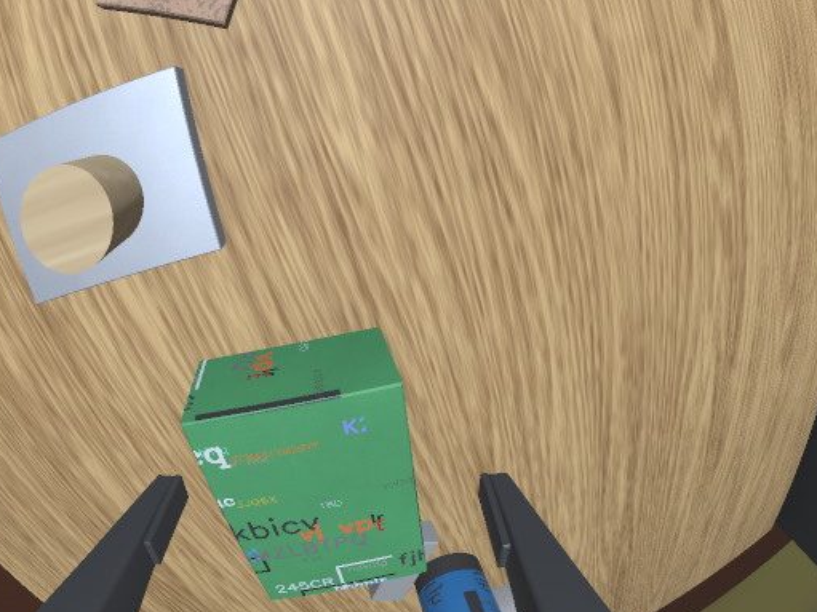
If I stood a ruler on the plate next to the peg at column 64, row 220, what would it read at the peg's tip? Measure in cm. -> 3cm
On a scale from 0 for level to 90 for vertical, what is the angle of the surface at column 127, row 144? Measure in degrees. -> 0 deg
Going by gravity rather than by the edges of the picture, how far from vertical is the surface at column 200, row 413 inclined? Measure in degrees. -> 1 deg
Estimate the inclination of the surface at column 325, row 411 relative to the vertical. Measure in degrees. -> 90 deg
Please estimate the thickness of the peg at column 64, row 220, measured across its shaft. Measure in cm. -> 3cm
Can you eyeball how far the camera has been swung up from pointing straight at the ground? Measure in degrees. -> 27 deg
